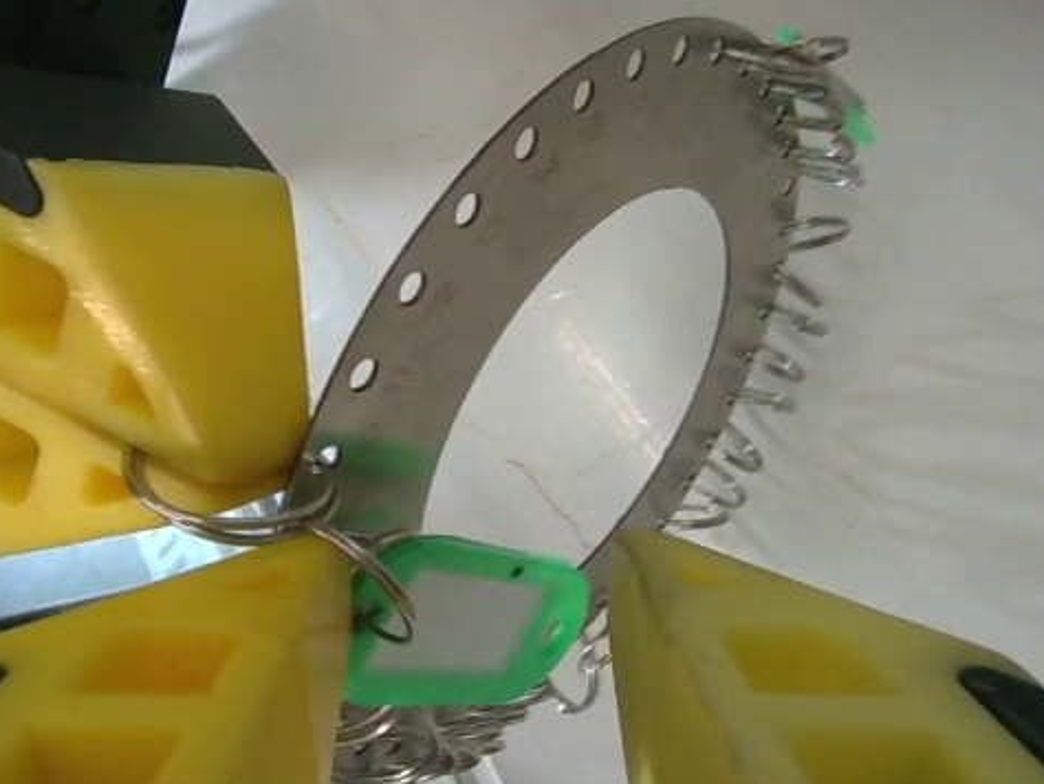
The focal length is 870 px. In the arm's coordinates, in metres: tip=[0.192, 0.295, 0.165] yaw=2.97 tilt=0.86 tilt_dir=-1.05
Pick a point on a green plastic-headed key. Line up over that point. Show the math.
Green plastic-headed key: pixel (470, 626)
Where the gripper would land: (844, 479)
Offset right in the image ≈ -0.012 m
Offset up in the image ≈ -0.010 m
Image right, in the arm's axes = (cos(yaw), sin(yaw)) = (cos(2.97), sin(2.97)) = (-0.985, 0.171)
Image up, in the arm's axes = (-sin(yaw), cos(yaw)) = (-0.171, -0.985)
Move = offset right × image right + offset up × image up = -0.012 × (-0.985, 0.171) + (-0.010) × (-0.171, -0.985) = (0.014, 0.008) m
New position = tip + move = (0.192, 0.295) + (0.014, 0.008) = (0.206, 0.303) m
Length of the move = √(0.014² + 0.008²) = 0.016 m
Lined up already (within 0.02 m)? 0.016 < 0.02, so yes
